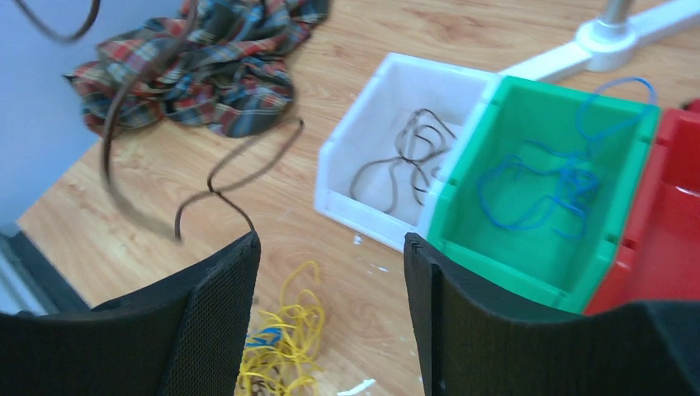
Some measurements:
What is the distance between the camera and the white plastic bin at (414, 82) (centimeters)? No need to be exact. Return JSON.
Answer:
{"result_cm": 38}
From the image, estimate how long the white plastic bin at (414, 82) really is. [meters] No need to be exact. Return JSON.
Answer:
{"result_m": 0.18}
